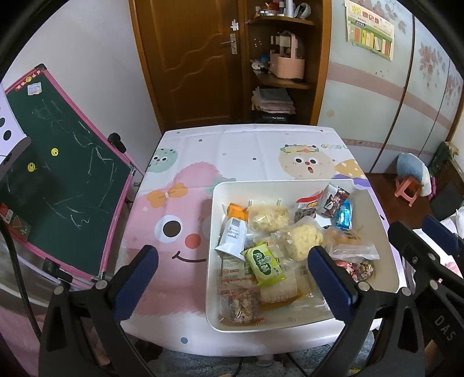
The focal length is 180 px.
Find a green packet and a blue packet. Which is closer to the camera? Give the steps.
Green packet: pixel (266, 268), depth ≈ 25.1 cm
Blue packet: pixel (344, 215), depth ≈ 32.4 cm
Depths: 25.1 < 32.4
Closer to the camera: green packet
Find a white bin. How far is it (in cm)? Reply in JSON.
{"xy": [368, 225], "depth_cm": 27.8}
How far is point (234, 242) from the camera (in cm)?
28.4
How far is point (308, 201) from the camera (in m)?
0.301
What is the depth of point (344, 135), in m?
1.033
